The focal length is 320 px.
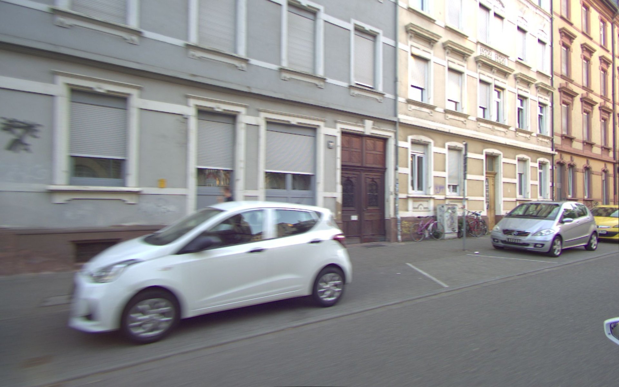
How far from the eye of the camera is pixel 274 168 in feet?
31.1

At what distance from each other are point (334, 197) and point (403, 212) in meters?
3.33

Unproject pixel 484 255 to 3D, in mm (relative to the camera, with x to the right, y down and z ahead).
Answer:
(4841, 1621, 8896)

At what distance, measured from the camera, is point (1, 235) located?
610cm

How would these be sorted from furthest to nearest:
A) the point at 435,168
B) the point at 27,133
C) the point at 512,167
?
1. the point at 512,167
2. the point at 435,168
3. the point at 27,133

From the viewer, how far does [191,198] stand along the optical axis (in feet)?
26.3

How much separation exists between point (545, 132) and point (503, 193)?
237 inches

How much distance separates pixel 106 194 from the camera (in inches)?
279

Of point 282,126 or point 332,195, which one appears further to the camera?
point 332,195

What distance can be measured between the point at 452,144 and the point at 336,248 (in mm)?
11217

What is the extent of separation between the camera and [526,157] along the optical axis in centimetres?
1762

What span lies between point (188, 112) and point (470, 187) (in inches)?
492

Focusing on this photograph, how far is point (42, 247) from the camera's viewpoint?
6.43 m

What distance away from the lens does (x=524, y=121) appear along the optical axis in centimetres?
1769

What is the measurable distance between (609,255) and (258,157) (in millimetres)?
10454

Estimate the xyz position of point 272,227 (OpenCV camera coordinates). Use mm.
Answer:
(-530, 416, 4294)

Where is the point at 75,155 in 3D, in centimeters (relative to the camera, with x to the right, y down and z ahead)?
(-534, -87, 717)

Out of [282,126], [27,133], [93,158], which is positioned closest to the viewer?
[27,133]

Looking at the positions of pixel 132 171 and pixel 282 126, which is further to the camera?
pixel 282 126

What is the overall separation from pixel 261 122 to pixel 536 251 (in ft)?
29.7

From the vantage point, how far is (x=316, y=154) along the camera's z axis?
33.1 ft

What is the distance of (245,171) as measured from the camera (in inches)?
345

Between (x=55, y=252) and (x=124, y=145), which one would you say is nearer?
(x=55, y=252)
